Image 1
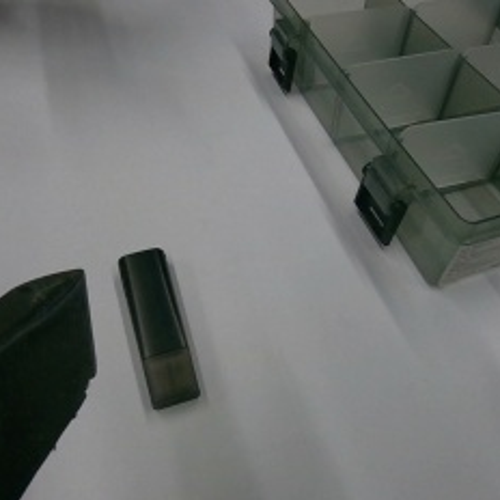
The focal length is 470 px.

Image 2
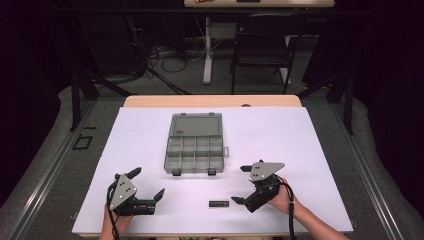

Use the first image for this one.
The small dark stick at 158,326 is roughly 1.7 cm across.
